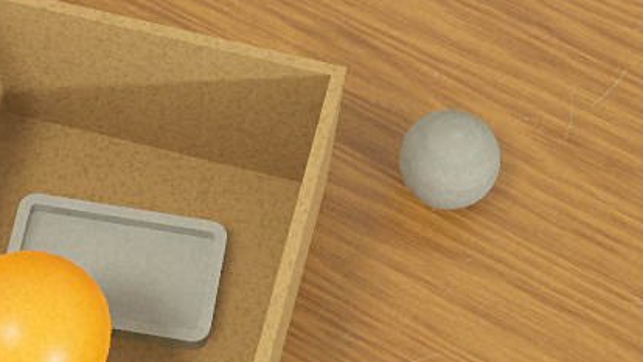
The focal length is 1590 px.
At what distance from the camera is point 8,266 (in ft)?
2.41

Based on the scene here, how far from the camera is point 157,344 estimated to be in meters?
0.87

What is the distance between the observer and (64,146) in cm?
92.2

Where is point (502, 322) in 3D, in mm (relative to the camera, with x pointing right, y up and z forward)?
(100, -79, 894)

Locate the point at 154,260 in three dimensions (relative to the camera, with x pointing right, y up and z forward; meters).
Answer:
(-0.094, -0.045, 0.888)

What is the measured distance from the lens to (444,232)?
91.9 centimetres

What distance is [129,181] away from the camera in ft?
3.00

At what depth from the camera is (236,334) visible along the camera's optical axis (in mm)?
873

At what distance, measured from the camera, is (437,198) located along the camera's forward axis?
35.17 inches

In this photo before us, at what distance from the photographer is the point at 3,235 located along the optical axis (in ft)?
2.92

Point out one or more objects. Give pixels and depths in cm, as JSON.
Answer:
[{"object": "ball", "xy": [449, 159], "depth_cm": 88.2}, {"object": "tray", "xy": [134, 263], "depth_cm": 88.6}]
